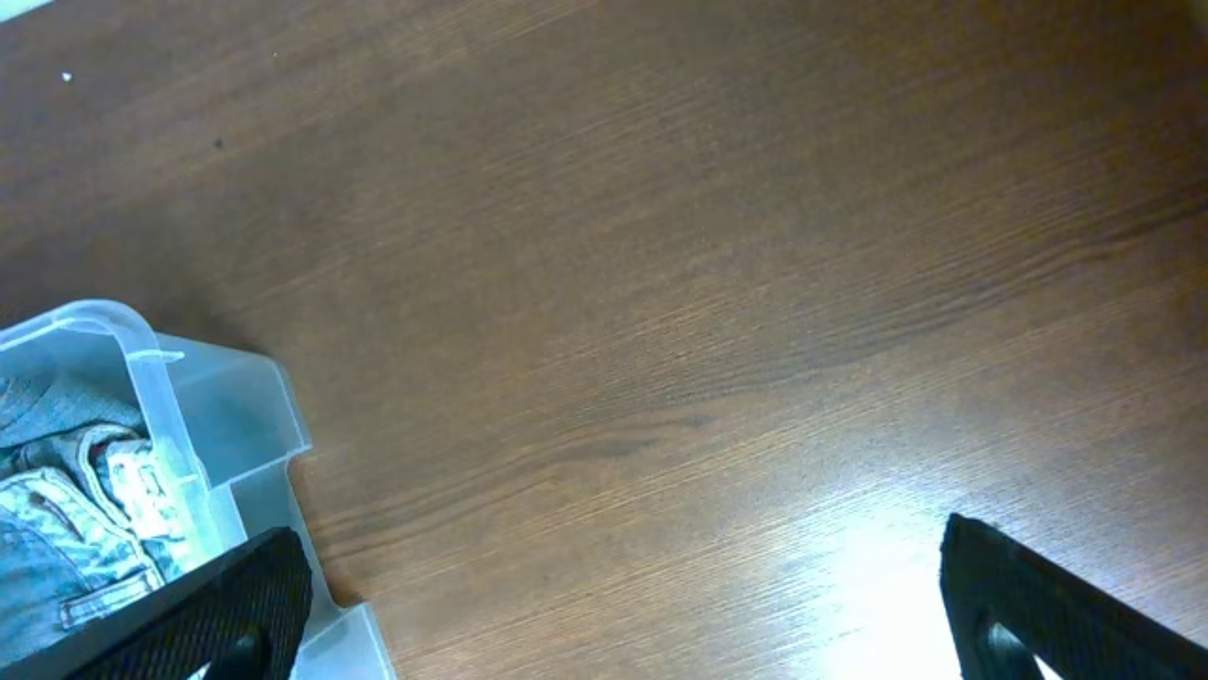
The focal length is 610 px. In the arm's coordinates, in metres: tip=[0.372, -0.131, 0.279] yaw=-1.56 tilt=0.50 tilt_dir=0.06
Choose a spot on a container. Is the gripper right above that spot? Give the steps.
Container: at (212, 393)
Going straight down, the gripper lands at: (612, 425)
Offset right in the picture ≈ -0.195 m
Offset up in the picture ≈ 0.020 m
Picture right, in the arm's axes = (cos(yaw), sin(yaw)) = (cos(-1.56), sin(-1.56)) = (0.011, -1.000)
Picture up, in the arm's axes = (-sin(yaw), cos(yaw)) = (1.000, 0.011)
Move = offset right · picture right + offset up · picture up = -0.195 · (0.011, -1.000) + 0.020 · (1.000, 0.011) = (0.018, 0.195) m
New position = tip + move = (0.372, -0.131) + (0.018, 0.195) = (0.390, 0.064) m
Length of the move = √(0.018² + 0.195²) = 0.196 m
Lined up (within 0.02 m)? 0.196 ≥ 0.02, so no
